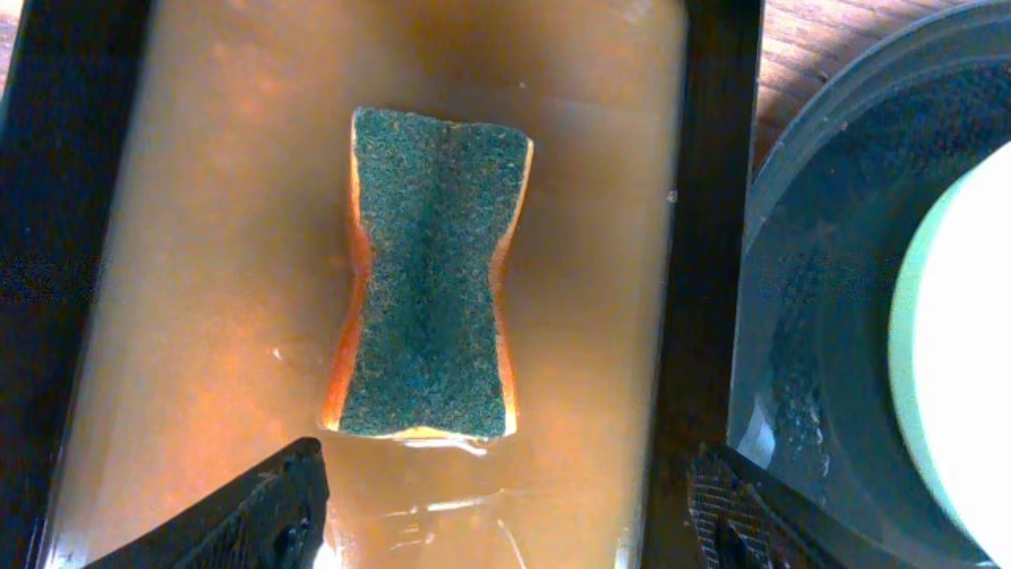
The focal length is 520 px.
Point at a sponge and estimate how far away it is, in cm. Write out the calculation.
Pixel: (422, 369)
Opposite edges: (417, 436), (449, 122)
Apparent size = sqrt((449 - 417)^2 + (436 - 122)^2) = 316 px
Real size ≈ 8.7 cm
Depth = focal length * real size / apparent size = 520 * 8.7 / 316 = 14.3 cm
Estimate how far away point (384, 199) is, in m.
0.135
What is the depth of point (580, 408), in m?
0.171
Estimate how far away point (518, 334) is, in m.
0.168
